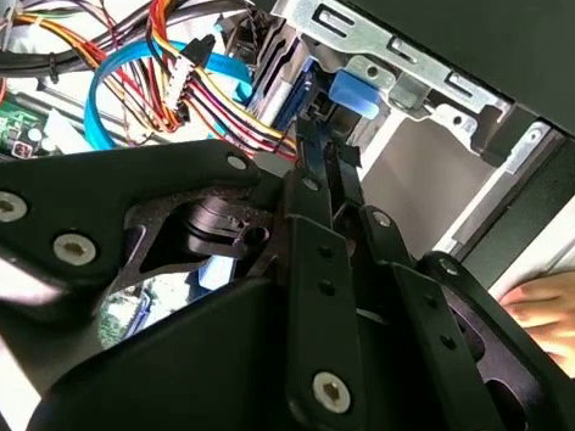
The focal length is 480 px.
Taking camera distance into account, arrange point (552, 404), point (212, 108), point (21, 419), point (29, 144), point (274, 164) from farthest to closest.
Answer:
point (29, 144), point (212, 108), point (274, 164), point (552, 404), point (21, 419)

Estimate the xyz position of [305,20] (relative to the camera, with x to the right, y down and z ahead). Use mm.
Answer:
(5, -57, 137)

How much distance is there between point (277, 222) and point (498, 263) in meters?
0.112

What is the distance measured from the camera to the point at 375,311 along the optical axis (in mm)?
102

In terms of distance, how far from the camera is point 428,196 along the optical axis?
0.781 feet

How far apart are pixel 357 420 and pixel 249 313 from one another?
0.082 feet

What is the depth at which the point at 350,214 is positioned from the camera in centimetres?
13.3

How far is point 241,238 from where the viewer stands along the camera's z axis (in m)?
0.114

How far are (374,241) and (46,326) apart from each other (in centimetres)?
7.3

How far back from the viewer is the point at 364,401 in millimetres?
67

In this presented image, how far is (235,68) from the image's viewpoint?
205 mm

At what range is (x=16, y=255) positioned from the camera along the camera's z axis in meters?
0.063

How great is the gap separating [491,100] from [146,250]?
11.8cm

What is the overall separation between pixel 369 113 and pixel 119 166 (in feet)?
0.312

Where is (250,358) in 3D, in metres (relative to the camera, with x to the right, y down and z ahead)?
(-0.006, 0.021, 0.073)

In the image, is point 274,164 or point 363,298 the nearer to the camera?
point 363,298

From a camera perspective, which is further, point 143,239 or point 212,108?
point 212,108

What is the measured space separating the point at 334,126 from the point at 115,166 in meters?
0.098

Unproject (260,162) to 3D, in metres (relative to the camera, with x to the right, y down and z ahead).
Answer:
(-0.007, -0.014, 0.126)

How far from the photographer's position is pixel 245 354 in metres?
0.073

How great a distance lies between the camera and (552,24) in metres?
0.138

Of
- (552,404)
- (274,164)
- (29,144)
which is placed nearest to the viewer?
(552,404)

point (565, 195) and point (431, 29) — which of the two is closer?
point (431, 29)
